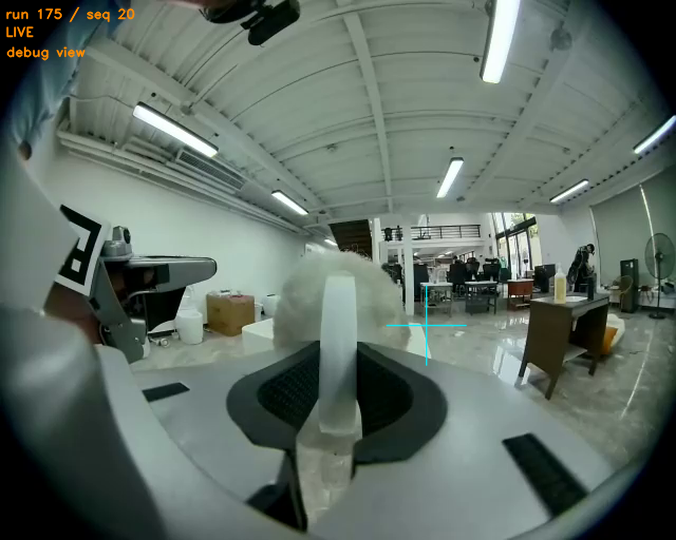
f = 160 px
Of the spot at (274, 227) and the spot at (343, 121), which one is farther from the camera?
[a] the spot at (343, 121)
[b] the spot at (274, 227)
[b]
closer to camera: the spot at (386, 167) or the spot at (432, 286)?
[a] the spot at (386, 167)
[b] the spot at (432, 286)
[a]
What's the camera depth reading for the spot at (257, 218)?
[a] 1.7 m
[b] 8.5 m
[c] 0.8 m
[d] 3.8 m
[d]
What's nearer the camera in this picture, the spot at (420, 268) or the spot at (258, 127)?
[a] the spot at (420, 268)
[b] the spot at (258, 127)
[b]
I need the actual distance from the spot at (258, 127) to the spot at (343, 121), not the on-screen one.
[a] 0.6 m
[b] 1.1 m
[b]
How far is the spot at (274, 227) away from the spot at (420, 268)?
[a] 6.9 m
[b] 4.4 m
[b]
